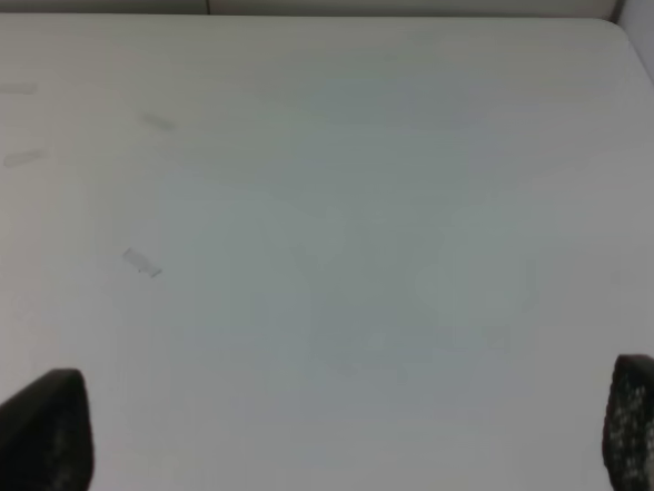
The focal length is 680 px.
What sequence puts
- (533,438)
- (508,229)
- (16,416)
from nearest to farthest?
(16,416) → (533,438) → (508,229)

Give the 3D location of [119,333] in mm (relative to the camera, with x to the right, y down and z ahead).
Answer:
(-114, 48, 375)

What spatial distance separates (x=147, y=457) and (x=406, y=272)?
180 mm

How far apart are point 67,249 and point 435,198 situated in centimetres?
23.4

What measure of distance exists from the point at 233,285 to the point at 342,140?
5.86 inches

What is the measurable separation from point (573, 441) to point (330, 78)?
324 millimetres

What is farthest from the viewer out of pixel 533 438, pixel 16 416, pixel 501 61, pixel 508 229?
pixel 501 61

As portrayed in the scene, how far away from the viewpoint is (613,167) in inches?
18.91

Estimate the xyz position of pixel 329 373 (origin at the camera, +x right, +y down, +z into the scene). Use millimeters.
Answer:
(2, 69, 366)

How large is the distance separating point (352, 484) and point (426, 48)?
0.38m

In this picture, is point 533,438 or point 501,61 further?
point 501,61

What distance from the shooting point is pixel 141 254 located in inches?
15.98

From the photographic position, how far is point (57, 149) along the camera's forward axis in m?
0.46

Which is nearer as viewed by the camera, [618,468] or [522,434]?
[618,468]

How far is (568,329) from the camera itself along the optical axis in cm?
39.0

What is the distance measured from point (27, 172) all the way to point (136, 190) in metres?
0.07

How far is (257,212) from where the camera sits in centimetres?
44.0

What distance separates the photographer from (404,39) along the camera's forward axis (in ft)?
1.89

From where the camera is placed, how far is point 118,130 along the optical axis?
47.6 centimetres

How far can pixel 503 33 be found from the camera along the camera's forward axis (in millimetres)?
586

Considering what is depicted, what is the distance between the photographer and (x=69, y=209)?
42.4cm

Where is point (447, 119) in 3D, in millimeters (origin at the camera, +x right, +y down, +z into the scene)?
(91, -95, 510)
